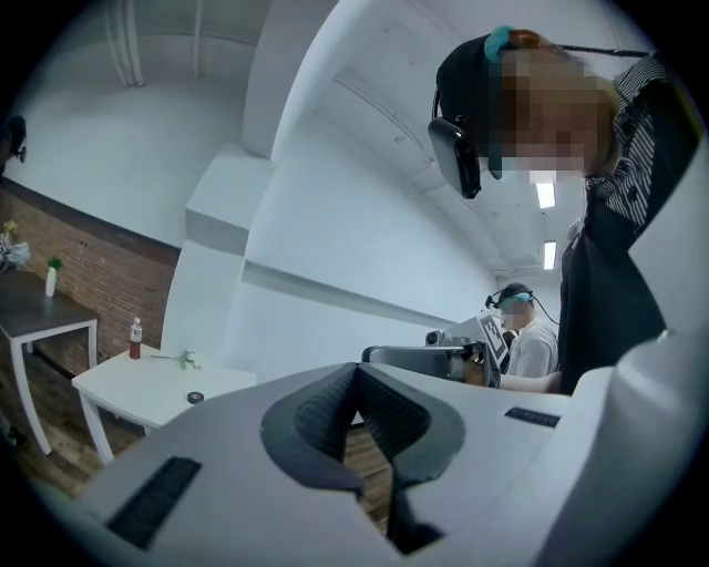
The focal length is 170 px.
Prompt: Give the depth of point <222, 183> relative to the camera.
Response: 73.2cm

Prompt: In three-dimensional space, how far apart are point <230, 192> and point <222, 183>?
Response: 8.4cm

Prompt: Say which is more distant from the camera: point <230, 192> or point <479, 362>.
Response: Point <230, 192>

